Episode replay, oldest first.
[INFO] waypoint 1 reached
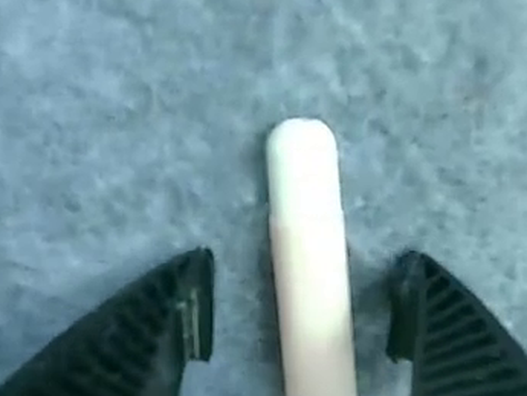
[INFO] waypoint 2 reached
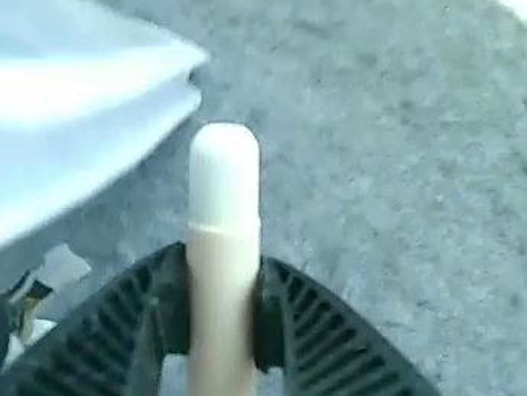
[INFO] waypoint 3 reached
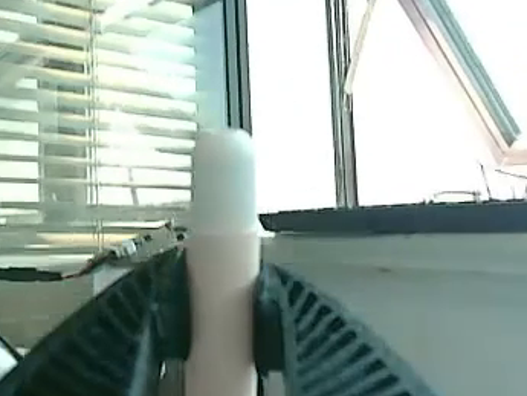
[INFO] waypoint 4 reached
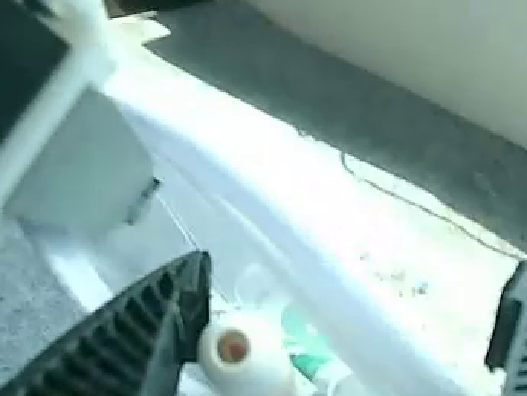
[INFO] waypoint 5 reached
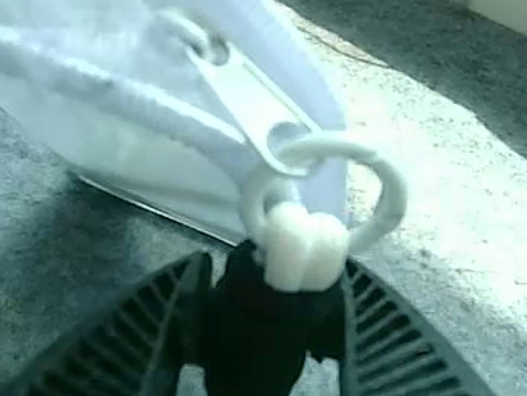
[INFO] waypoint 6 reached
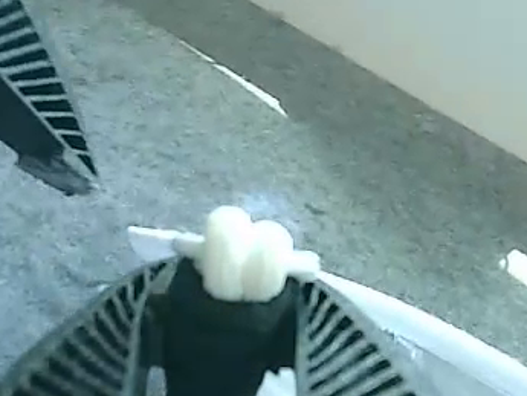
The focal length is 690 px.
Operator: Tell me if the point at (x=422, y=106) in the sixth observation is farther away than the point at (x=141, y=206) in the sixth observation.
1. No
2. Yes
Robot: 2. Yes
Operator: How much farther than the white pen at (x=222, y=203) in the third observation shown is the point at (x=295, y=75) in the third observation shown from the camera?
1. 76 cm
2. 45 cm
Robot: 1. 76 cm
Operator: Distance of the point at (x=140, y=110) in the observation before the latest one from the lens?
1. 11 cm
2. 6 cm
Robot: 1. 11 cm
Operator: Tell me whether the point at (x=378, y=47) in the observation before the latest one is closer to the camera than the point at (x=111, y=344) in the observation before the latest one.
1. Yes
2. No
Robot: 2. No
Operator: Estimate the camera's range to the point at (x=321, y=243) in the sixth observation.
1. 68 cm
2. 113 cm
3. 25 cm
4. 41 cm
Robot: 4. 41 cm
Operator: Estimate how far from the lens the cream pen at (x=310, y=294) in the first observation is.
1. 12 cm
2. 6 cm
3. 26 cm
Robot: 1. 12 cm
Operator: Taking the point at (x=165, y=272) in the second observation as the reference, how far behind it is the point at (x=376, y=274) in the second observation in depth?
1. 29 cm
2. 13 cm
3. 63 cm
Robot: 2. 13 cm
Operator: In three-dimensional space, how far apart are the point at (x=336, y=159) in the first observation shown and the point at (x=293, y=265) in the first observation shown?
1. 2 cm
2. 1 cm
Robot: 1. 2 cm
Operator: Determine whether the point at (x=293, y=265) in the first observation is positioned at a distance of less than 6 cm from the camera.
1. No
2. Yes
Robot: 1. No
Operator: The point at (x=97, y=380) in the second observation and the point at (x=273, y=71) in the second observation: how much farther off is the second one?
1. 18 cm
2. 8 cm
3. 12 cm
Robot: 1. 18 cm
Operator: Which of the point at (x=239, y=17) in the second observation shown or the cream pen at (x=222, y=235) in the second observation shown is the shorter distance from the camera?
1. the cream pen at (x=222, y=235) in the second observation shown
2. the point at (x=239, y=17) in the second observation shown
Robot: 1. the cream pen at (x=222, y=235) in the second observation shown
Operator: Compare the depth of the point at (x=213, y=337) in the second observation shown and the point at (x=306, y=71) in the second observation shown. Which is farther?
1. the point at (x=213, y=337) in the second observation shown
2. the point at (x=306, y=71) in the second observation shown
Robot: 2. the point at (x=306, y=71) in the second observation shown
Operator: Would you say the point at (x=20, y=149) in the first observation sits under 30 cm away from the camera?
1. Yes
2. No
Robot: 1. Yes
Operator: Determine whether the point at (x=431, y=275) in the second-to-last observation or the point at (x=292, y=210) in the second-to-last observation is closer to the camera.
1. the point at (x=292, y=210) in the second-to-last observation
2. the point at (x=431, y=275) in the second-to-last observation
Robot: 1. the point at (x=292, y=210) in the second-to-last observation
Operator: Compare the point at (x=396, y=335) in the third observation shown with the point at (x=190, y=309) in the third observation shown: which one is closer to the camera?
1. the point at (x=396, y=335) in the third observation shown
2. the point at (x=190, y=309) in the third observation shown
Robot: 2. the point at (x=190, y=309) in the third observation shown
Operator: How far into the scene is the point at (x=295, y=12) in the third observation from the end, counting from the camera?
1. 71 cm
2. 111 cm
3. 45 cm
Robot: 1. 71 cm
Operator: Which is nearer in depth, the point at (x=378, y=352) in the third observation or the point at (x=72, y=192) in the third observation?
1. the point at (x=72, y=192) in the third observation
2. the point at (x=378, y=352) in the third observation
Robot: 2. the point at (x=378, y=352) in the third observation
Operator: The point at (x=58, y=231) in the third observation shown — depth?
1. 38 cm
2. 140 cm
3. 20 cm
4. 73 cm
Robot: 4. 73 cm
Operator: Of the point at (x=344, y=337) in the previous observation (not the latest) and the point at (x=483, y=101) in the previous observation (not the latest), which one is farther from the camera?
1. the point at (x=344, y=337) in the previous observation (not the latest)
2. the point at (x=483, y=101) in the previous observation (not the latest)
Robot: 2. the point at (x=483, y=101) in the previous observation (not the latest)
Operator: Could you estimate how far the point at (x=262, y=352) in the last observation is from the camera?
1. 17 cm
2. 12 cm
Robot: 2. 12 cm
